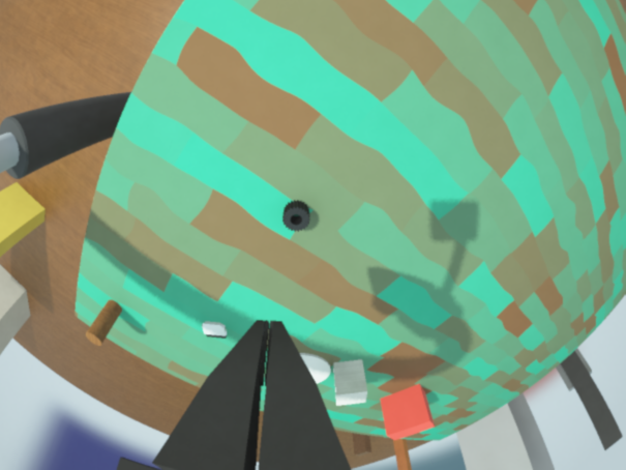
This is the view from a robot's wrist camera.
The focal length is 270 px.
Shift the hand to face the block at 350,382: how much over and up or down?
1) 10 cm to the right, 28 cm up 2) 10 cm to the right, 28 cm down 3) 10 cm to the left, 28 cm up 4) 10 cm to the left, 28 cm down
2) 10 cm to the right, 28 cm down
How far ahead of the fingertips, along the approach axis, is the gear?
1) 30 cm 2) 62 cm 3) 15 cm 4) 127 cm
3) 15 cm
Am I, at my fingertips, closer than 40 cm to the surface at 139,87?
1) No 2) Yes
2) Yes
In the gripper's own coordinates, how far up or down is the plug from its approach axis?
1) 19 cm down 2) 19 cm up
1) 19 cm down
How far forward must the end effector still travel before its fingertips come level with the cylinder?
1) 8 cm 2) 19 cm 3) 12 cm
3) 12 cm
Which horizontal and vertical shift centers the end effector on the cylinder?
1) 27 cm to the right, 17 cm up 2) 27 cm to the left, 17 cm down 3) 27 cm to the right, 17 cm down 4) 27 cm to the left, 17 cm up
2) 27 cm to the left, 17 cm down
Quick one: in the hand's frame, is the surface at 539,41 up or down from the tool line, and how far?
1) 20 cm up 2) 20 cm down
1) 20 cm up
